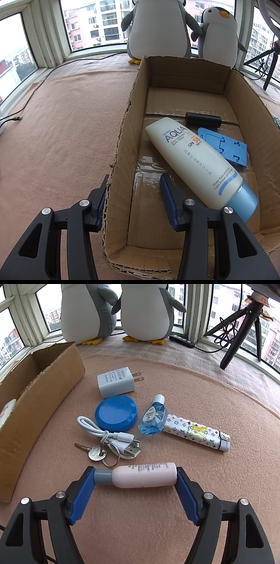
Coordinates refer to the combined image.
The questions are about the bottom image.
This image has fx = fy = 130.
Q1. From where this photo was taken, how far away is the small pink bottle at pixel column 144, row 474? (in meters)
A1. 0.102 meters

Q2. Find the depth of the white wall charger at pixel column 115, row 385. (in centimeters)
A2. 16.4 centimeters

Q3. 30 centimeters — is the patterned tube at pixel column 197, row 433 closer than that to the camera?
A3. yes

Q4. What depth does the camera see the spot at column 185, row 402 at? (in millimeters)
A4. 169 millimeters

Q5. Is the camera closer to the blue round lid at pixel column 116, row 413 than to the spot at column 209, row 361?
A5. yes

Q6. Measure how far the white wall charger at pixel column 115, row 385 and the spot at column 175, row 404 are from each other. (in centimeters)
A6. 8.1 centimeters

